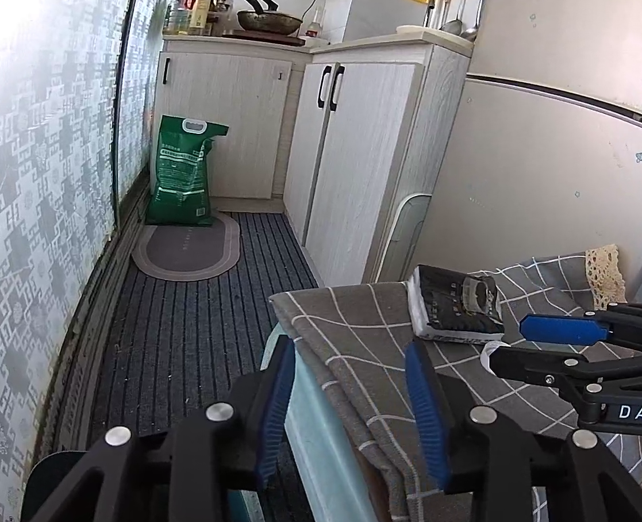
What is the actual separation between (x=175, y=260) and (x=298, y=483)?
798 mm

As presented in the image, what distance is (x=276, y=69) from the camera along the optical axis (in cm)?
122.4

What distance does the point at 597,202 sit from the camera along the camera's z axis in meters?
0.294

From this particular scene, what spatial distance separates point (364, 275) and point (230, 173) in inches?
35.64

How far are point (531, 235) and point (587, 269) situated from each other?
4.42 inches

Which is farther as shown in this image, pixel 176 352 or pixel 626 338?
pixel 176 352

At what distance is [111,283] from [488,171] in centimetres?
90.0

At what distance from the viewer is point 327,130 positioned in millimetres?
968

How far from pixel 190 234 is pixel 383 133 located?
859 mm

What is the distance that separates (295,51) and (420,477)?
1425 mm

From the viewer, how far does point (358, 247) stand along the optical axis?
2.475ft

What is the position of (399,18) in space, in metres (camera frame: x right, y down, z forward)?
(0.309, -1.025, 1.206)

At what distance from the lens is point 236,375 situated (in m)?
0.735

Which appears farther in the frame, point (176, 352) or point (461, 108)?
point (176, 352)

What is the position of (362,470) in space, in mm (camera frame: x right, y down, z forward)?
(19, 107, 157)

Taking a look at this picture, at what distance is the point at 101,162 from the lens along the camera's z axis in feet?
2.374

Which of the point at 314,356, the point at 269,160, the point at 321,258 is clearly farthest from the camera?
the point at 269,160

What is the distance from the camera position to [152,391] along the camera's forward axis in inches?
25.12

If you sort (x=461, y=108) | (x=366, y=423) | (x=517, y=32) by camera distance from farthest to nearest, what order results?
1. (x=461, y=108)
2. (x=517, y=32)
3. (x=366, y=423)

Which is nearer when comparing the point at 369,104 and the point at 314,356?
the point at 314,356

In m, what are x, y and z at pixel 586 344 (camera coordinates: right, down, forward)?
(0.161, 0.052, 0.167)

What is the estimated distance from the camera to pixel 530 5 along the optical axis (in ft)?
1.119

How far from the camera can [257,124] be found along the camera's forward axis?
1322 mm
